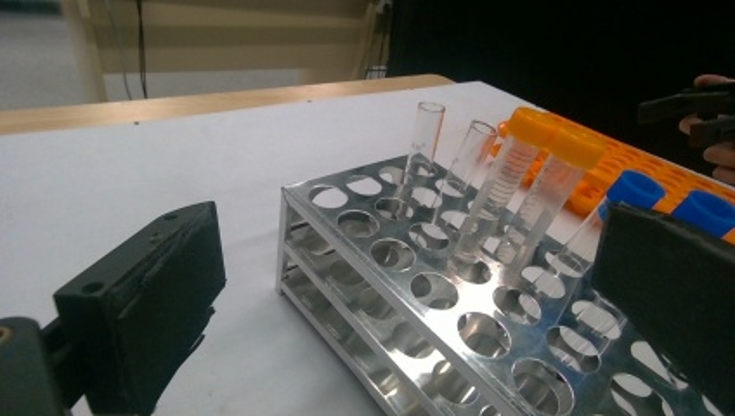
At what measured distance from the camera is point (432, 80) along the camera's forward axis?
73.1 centimetres

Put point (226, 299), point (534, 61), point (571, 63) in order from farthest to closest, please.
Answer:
1. point (534, 61)
2. point (571, 63)
3. point (226, 299)

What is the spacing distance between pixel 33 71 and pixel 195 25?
1278mm

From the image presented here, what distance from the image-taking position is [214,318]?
0.199 metres

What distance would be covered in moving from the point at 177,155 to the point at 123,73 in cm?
130.2

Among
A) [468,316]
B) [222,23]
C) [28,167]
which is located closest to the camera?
[468,316]

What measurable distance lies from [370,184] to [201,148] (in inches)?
8.26

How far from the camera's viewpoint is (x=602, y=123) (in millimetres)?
1120

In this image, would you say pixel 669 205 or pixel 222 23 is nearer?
pixel 669 205

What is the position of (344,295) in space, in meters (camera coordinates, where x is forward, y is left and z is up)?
(0.173, 0.010, -0.041)

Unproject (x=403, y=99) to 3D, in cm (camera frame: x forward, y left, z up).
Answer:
(55.3, -5.5, 15.8)

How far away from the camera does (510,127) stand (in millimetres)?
173

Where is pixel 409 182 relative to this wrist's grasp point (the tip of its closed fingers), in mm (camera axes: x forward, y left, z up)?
(97, -14, 20)

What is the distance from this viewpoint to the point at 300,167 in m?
0.343

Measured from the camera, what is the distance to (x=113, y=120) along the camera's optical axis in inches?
15.16

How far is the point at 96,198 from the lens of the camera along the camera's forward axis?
0.259 m

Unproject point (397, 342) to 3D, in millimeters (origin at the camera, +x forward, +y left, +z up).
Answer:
(156, -14, -57)

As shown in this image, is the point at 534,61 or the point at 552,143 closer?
the point at 552,143

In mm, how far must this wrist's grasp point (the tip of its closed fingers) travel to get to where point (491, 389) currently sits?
57

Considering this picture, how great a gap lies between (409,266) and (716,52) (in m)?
1.174

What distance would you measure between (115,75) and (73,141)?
49.73 inches

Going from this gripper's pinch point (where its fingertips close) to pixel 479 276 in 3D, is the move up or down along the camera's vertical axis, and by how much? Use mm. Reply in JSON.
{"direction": "down", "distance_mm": 22}

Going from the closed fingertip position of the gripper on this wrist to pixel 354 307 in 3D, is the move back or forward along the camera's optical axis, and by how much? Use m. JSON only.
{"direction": "forward", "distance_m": 0.056}

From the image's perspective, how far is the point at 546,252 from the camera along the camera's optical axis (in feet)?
0.596

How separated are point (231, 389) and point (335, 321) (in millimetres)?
56

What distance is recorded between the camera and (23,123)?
1.151ft

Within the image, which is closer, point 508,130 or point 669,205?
point 508,130
